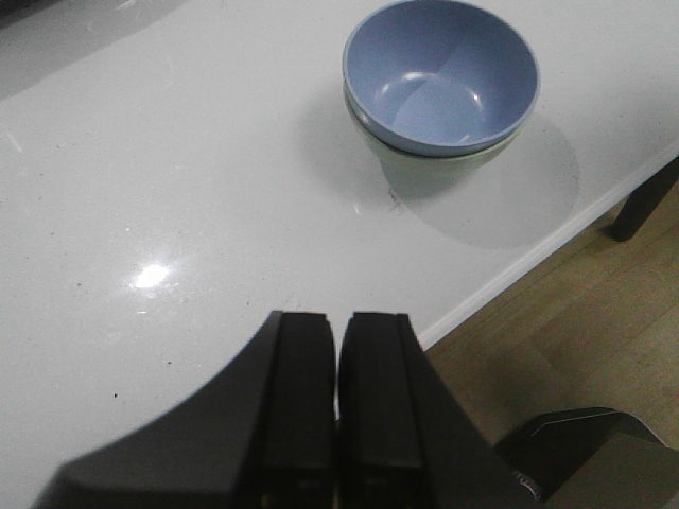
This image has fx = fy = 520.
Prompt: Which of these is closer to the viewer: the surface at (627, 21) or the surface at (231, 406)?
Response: The surface at (231, 406)

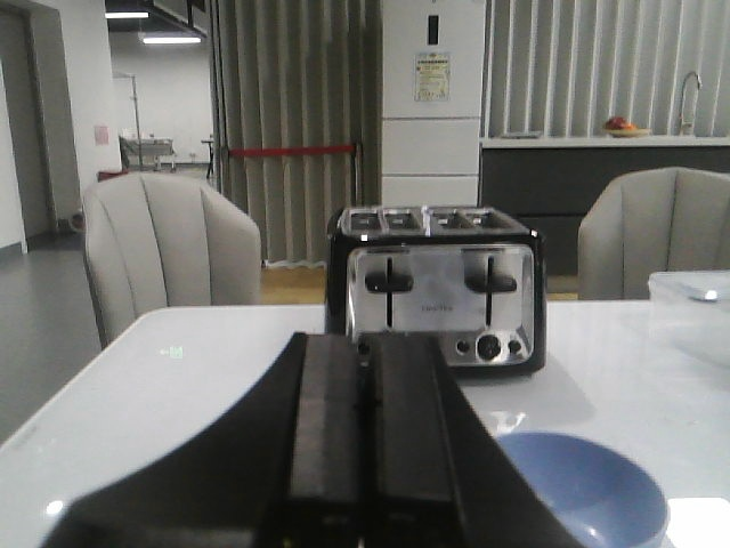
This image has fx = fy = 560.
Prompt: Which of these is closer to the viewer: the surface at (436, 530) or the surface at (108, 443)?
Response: The surface at (436, 530)

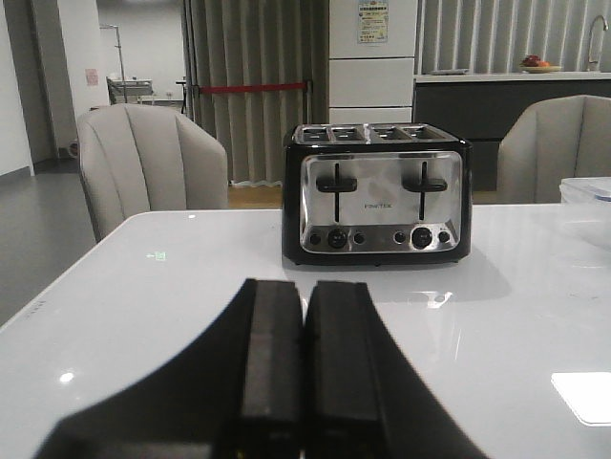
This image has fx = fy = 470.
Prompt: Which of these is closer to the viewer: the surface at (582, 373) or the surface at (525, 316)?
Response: The surface at (582, 373)

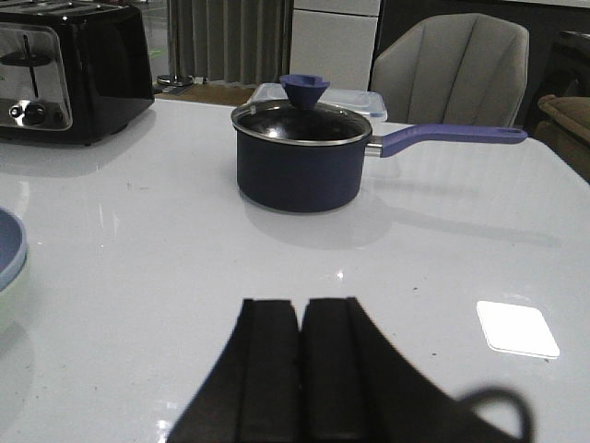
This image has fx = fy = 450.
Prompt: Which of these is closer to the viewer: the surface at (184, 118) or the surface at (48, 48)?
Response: The surface at (48, 48)

